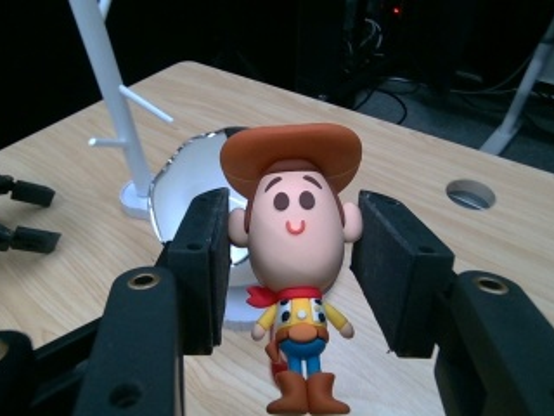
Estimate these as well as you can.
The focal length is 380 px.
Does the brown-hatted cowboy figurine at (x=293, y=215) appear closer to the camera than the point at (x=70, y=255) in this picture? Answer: yes
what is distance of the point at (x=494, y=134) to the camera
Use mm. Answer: approx. 1524 mm
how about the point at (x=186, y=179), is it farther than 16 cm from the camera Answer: yes
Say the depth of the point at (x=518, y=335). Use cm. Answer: approx. 5.7 cm
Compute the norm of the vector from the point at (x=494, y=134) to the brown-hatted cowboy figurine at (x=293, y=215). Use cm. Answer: approx. 169.7 cm
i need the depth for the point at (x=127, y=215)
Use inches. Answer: approx. 16.1 in
